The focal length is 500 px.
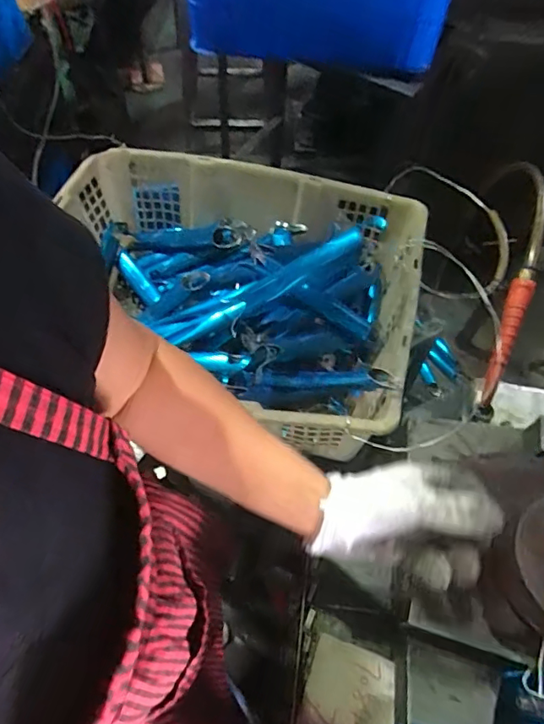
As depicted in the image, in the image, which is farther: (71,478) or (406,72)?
(406,72)

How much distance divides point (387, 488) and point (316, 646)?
0.957 feet

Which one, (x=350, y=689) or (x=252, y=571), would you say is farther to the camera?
(x=252, y=571)

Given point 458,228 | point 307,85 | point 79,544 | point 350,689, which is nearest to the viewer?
point 79,544

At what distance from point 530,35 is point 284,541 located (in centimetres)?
130.1

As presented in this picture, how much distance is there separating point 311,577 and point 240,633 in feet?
2.051

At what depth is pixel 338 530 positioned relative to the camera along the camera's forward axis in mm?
343

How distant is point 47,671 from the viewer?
0.725ft

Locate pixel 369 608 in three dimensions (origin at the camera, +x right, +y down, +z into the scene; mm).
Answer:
(107, 273, 542)

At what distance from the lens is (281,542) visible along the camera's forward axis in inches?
45.68

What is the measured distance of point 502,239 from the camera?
2.290 ft

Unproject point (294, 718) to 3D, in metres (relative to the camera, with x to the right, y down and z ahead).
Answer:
(0.023, 0.374, 0.507)

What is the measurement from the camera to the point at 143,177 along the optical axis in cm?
75.1

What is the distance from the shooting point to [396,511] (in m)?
0.333

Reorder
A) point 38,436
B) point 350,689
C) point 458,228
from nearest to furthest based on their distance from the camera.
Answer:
point 38,436, point 350,689, point 458,228

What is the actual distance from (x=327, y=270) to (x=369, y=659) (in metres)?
0.433

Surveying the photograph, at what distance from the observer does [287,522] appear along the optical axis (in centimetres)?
36.3

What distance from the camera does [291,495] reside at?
35.7cm

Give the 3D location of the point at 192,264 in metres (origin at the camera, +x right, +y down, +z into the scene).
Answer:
(-0.122, -0.146, 0.765)

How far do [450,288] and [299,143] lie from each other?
32.53 inches

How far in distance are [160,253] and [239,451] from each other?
493 millimetres

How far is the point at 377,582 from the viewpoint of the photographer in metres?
0.559

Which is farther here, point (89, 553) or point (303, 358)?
point (303, 358)
